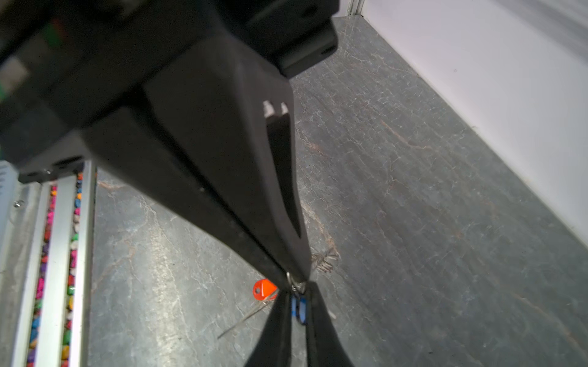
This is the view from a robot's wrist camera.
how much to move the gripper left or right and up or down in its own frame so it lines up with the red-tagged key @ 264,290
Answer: left 0.04 m and down 0.15 m
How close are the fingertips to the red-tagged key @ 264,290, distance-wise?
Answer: 0.19 m
